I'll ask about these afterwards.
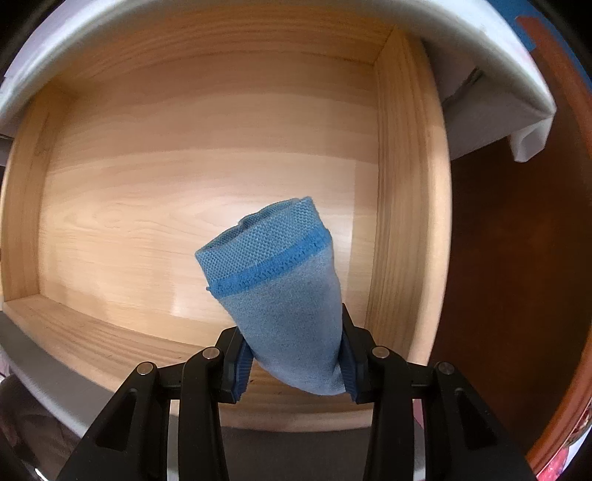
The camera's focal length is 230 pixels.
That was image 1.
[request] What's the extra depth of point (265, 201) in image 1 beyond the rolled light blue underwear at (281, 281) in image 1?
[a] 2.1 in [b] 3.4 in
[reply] [b]
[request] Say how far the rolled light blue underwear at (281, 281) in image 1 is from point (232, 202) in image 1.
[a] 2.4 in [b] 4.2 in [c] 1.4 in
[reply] [b]
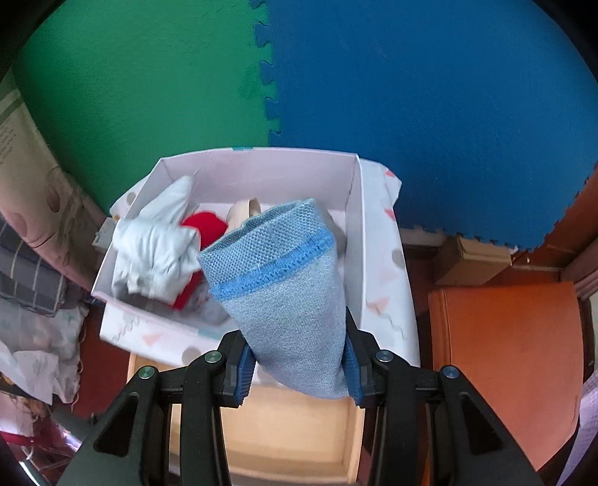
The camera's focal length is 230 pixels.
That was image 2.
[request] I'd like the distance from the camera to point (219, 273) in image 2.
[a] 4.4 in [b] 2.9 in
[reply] [b]
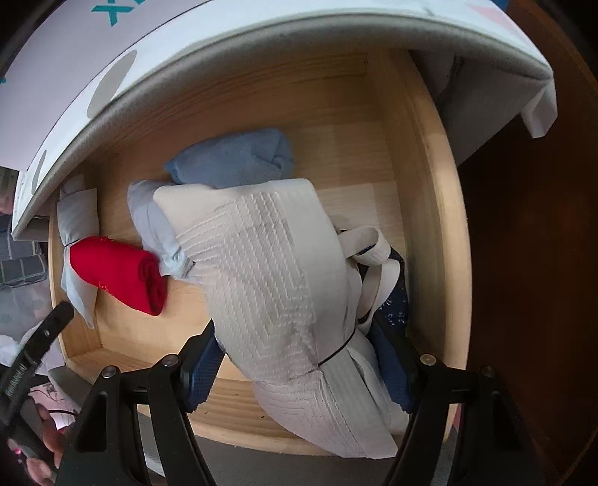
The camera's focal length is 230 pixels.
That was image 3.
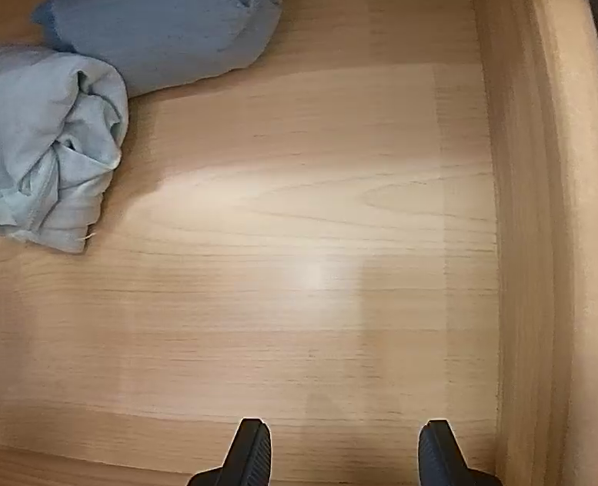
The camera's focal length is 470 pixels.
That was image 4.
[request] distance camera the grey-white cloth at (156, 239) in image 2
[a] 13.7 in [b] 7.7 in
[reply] [b]
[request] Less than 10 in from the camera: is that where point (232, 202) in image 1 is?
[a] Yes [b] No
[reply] [a]
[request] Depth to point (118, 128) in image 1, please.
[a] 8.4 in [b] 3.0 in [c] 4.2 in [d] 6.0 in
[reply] [d]
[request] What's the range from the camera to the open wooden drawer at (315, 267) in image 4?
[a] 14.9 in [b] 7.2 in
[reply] [b]
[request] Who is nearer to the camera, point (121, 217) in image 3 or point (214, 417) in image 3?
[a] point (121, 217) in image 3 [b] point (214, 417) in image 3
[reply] [b]
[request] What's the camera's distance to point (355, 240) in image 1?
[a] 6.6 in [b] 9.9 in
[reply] [a]
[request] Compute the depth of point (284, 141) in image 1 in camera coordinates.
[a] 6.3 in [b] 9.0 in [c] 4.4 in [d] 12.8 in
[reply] [a]
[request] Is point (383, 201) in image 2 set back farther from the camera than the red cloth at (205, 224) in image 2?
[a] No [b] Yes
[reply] [b]
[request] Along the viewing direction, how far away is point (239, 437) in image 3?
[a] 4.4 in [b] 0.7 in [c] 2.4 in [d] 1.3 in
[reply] [a]
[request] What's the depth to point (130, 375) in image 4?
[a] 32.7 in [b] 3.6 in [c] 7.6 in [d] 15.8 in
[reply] [c]
